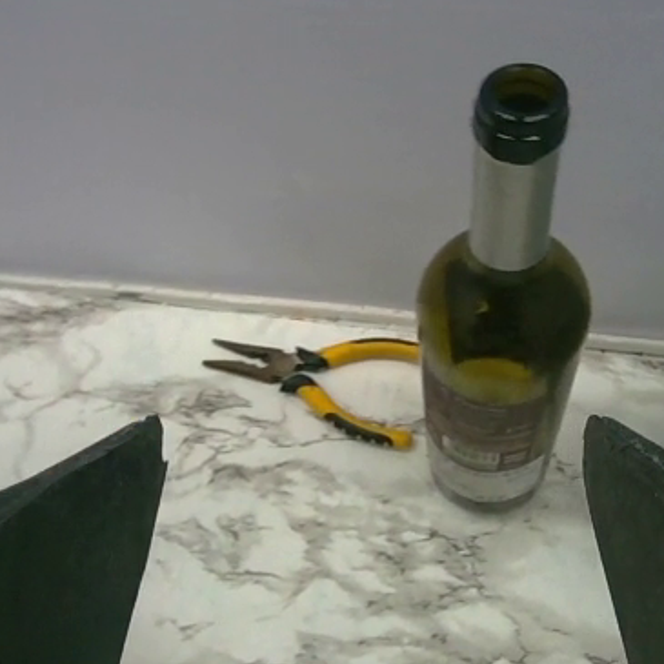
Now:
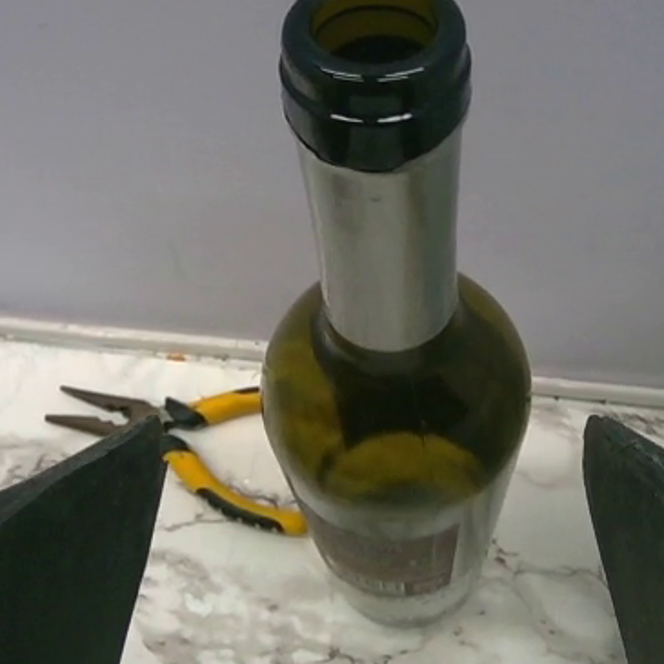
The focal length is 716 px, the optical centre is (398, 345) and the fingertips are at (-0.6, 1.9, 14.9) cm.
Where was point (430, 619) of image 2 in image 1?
[509, 503]
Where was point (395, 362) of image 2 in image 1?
[510, 278]
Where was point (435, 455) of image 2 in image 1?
[526, 355]
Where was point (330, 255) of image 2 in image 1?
[482, 211]
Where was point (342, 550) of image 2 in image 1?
[460, 422]
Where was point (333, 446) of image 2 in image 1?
[465, 339]
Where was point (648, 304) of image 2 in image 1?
out of view
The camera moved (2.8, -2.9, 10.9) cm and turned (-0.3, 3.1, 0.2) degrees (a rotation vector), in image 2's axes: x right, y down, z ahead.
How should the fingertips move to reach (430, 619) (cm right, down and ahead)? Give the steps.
Same point in image 1: (509, 503)
Lens distortion: small
Without the rotation = (509, 503) rotated by (0.3, -3.1, -0.2) degrees = (470, 498)
Parallax in y = 498 - 619 = -121 px
Pixels from centre = 498 - 345 = 153 px
Depth = (focal length * move down - pixels from centre * move ahead) / parallax = (716 * (-2.9) - 153 * 10.9) / (-121) = (-2076.4 - 1667.7) / (-121) = -3744.1 / (-121) = 30.9 cm
Right of the camera = (x - centre x) * depth / focal length = (430 - 398) * 30.9 / 716 = 1.4 cm
Down from the camera = (y - centre y) * depth / focal length = (619 - 345) * 30.9 / 716 = 11.8 cm
From the fingertips = (right, down, depth) - fingertips = (1.4, 11.8, 30.9) - (-0.6, 1.9, 14.9) = (2.0, 9.9, 16.0) cm
Between the fingers? no
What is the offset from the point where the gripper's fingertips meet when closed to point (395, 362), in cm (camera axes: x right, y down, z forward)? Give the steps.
Same point in image 1: (510, 278)
Lens distortion: small
Without the rotation = (510, 278) rotated by (0.3, -3.1, -0.2) degrees = (470, 274)
Parallax in y = 274 - 362 = -88 px
Pixels from centre = 274 - 345 = -71 px
Depth = (focal length * move down - pixels from centre * move ahead) / parallax = (716 * (-2.9) - (-71) * 10.9) / (-88) = (-2076.4 - (-773.9)) / (-88) = -1302.5 / (-88) = 14.8 cm
Right of the camera = (x - centre x) * depth / focal length = (395 - 398) * 14.8 / 716 = -0.1 cm
Down from the camera = (y - centre y) * depth / focal length = (362 - 345) * 14.8 / 716 = 0.4 cm
From the fingertips = (right, down, depth) - fingertips = (-0.1, 0.4, 14.8) - (-0.6, 1.9, 14.9) = (0.5, -1.5, -0.1) cm
Between the fingers? maybe
